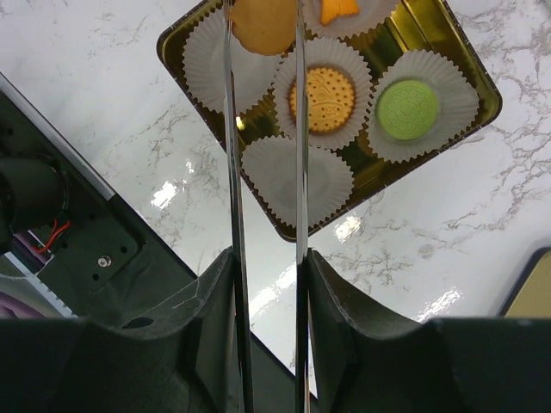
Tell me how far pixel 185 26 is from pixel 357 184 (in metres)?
0.164

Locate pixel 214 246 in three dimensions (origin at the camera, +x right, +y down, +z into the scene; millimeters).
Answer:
(-53, 35, 302)

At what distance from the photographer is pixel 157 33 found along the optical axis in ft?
0.893

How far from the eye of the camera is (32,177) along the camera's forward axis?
25.8cm

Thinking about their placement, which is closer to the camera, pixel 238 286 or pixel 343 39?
pixel 238 286

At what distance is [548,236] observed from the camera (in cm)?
27.5

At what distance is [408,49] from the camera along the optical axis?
0.237m

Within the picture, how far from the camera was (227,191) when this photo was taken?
0.292 metres

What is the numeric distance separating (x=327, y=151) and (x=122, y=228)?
189mm

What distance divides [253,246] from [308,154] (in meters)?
0.099

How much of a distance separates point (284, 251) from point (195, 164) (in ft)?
0.354

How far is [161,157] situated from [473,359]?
0.290 metres

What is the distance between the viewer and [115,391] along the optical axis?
3.5 cm

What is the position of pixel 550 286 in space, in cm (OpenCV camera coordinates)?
(23.1, 6.7, 27.9)

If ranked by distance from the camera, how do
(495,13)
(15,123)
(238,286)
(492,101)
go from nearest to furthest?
(238,286) → (492,101) → (495,13) → (15,123)

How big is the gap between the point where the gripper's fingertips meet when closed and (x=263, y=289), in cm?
16.6

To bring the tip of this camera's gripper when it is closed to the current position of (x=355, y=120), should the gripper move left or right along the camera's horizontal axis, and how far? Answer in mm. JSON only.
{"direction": "right", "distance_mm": 60}

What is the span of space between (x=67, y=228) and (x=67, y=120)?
0.096 metres

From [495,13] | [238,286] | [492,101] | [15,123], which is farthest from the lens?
[15,123]

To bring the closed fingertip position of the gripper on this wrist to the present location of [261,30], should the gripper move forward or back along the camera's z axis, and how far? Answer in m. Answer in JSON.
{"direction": "forward", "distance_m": 0.038}

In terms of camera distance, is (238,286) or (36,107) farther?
(36,107)

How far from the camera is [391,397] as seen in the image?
3.9cm

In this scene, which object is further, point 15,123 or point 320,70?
point 15,123

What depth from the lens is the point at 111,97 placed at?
0.936ft

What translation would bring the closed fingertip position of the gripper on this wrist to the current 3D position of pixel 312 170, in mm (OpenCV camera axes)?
(31, -48, 104)

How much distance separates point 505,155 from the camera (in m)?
0.266

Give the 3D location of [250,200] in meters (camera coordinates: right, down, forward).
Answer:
(-0.020, -0.005, 0.292)
